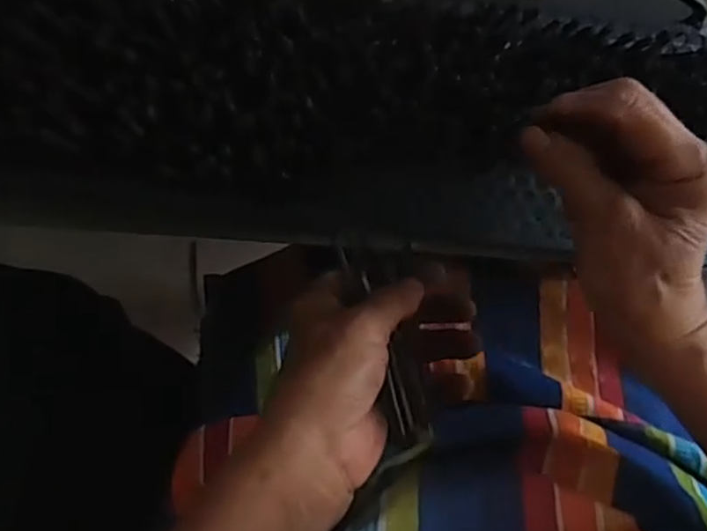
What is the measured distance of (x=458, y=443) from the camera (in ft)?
1.28

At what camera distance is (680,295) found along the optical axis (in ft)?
0.92

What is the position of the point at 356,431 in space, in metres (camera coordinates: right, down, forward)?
(0.002, 0.075, 0.321)

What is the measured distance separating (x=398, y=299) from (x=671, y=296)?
0.447 ft

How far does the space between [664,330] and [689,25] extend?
8.44 inches

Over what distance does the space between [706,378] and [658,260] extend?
2.24 inches

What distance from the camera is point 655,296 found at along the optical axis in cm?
27.8

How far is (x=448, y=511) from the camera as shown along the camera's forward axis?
32.7 centimetres

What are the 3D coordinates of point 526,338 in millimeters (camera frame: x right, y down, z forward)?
(129, 52, 498)

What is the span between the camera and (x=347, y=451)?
317mm

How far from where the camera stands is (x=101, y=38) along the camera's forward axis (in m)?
0.34

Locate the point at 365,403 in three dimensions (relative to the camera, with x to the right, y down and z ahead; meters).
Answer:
(0.007, 0.063, 0.323)

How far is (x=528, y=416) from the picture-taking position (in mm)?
383

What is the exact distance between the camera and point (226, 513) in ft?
0.98

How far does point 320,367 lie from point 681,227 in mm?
167

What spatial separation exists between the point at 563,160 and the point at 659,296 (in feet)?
0.23

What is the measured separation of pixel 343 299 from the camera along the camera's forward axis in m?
0.36
